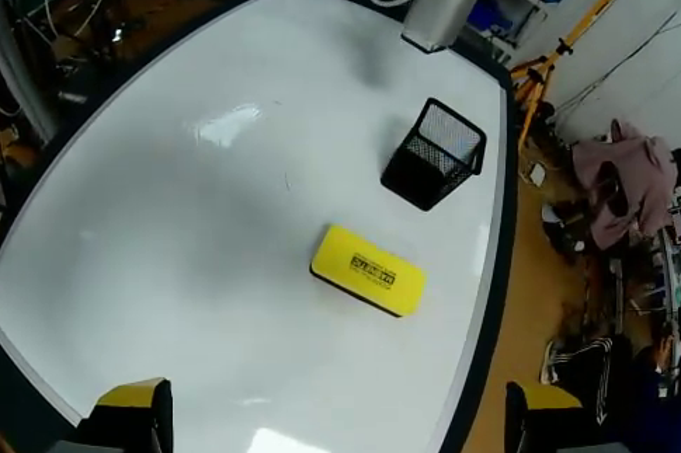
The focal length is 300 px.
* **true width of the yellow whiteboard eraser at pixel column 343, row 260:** 5.2 centimeters
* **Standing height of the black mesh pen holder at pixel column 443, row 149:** 9.9 centimeters
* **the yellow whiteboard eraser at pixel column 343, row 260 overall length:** 10.8 centimeters
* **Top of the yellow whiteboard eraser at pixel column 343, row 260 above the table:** 2.7 centimeters
